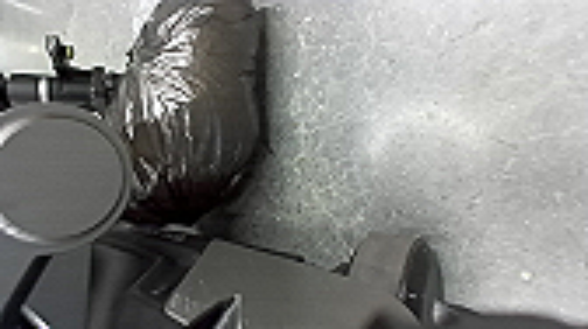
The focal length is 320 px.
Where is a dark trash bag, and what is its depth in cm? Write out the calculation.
Position in the image: (183, 113)
Endpoints: (110, 109), (257, 113)
Size in pixels = sqrt((257 - 110)**2 + (113 - 109)**2) = 147 px
Physical size ~ 19.3 cm
Depth = focal length * physical size / size in pixels = 320 * 19.3 / 147 = 42.0 cm
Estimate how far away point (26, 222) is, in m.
0.242
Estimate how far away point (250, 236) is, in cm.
55.0
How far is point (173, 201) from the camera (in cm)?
44.1
